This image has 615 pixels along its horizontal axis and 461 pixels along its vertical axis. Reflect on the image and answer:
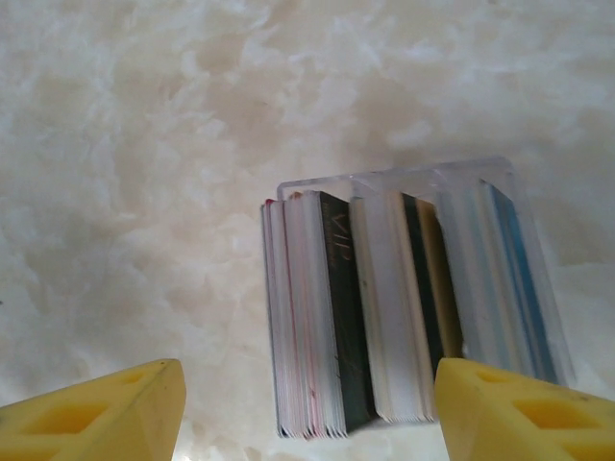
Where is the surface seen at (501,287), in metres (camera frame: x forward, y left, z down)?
(0.143, -0.074, 0.020)

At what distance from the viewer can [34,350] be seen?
26.0cm

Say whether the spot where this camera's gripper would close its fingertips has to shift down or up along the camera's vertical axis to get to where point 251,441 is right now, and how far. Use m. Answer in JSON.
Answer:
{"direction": "down", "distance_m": 0.079}

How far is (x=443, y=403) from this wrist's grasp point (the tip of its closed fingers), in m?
0.03

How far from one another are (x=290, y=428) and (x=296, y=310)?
3.9 centimetres

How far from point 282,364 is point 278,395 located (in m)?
0.01

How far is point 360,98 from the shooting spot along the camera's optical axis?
0.782ft

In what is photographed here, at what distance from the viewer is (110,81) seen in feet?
0.98

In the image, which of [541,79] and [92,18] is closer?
[541,79]

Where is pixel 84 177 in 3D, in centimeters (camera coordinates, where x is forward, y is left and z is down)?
(28.4, 16.9, -4.4)

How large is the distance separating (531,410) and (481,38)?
0.23 m

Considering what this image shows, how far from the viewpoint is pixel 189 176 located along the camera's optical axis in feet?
0.85

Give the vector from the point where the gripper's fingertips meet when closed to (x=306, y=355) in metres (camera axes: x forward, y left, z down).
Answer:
(0.036, 0.001, 0.006)

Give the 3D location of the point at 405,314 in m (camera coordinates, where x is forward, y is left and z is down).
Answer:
(0.140, -0.037, 0.030)

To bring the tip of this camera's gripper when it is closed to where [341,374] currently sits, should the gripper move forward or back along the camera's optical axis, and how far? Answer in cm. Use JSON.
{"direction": "forward", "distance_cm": 3.3}

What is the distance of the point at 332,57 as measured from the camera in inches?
9.87

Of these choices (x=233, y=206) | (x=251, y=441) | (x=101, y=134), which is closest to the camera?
(x=251, y=441)

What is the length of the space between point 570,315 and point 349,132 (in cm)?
15.5

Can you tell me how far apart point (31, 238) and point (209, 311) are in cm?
16.4

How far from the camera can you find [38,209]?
28.8 centimetres

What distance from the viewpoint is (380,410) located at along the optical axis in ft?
0.44

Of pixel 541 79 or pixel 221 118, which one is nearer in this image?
pixel 541 79

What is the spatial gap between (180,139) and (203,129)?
1.9cm

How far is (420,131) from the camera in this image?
0.733 feet

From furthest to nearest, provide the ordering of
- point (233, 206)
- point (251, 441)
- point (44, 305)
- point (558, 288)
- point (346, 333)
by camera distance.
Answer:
point (44, 305), point (233, 206), point (251, 441), point (558, 288), point (346, 333)

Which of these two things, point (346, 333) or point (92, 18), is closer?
point (346, 333)

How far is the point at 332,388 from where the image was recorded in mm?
124
